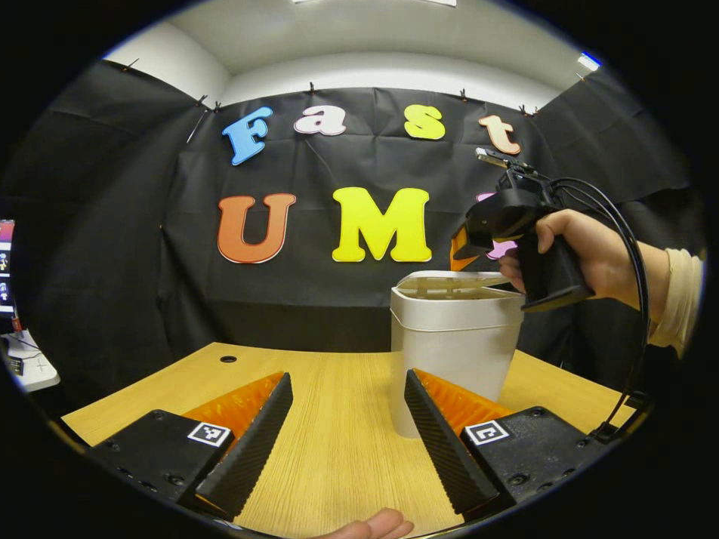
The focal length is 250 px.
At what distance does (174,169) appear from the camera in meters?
0.69

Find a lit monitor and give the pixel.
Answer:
(0, 263)

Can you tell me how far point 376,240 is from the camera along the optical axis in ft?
2.58

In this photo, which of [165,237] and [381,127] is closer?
[165,237]

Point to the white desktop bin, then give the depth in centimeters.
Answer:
(449, 361), 26.7 centimeters

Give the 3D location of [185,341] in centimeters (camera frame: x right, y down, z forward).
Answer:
(-64.8, 30.1, 69.2)

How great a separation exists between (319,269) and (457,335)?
0.56 m

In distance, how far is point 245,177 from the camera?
0.77m

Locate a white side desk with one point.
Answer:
(27, 361)

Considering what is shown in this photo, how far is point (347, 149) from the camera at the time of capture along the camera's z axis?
0.81 meters

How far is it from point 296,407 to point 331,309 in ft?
1.28

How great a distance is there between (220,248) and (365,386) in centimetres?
67.4

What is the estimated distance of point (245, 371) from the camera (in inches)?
19.80

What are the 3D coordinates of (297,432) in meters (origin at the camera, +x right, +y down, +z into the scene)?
(-0.099, 0.298, 0.295)

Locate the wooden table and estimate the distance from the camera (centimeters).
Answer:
(326, 458), 23.7 centimeters

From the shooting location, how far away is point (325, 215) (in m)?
0.79

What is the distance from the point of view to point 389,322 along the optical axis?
736 millimetres

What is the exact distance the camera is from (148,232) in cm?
61.3

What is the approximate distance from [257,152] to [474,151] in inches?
34.73
